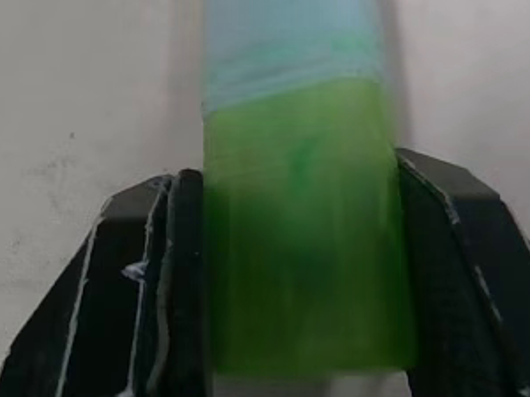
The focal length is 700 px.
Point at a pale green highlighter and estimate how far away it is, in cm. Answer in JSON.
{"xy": [292, 41], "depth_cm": 9.6}
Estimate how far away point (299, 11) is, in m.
0.098
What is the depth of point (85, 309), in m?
0.067
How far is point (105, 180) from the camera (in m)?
0.112
